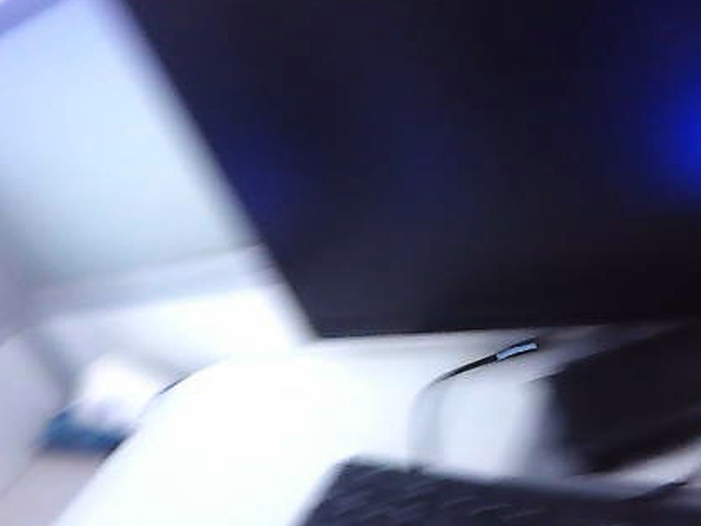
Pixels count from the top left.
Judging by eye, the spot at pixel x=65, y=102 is 633 mm from the camera.
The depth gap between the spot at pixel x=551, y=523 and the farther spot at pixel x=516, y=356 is 165 mm.
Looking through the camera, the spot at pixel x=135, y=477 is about 607 mm away.
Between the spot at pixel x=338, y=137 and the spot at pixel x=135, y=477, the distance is 357 mm.
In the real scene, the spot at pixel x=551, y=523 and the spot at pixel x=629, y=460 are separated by 62 mm, point to point.
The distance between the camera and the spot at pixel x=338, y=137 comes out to 399 mm.
